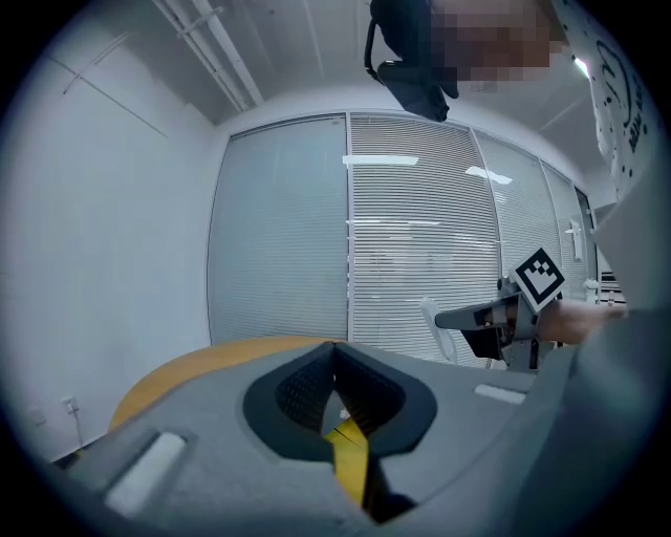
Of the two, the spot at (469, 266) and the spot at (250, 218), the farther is the spot at (250, 218).
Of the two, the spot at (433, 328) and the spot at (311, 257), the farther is the spot at (311, 257).
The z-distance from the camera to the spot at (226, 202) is 1060 millimeters.
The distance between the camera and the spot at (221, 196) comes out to 1068 millimeters.
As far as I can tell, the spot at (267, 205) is 1023 millimeters from the camera.
